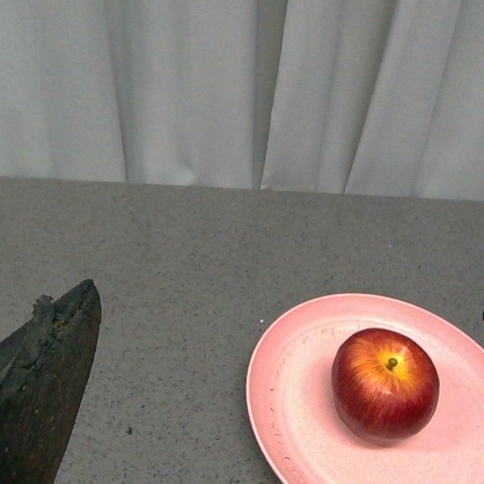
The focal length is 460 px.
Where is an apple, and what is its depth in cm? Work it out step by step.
Position in the image: (383, 374)
Opposite edges: (385, 329), (385, 444)
Apparent span = 444 - 329 = 115 px
Actual span ≈ 8.4 cm
Distance = focal length × actual span / apparent span = 460 × 8.4 / 115 = 33.6 cm
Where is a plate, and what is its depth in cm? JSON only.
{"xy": [469, 444], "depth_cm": 36.6}
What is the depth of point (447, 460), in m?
0.35
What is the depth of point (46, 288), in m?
0.50
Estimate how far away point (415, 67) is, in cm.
58.8
